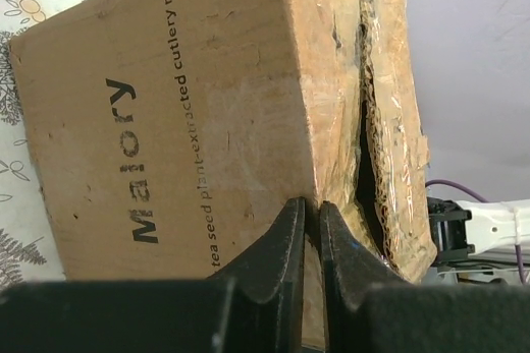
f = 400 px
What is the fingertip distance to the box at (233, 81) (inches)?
approx 2 in
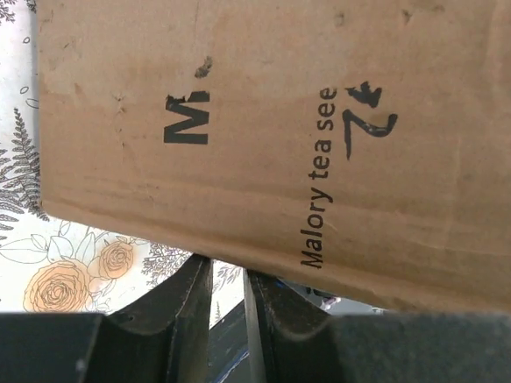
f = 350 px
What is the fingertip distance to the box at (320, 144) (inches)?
approx 3 in
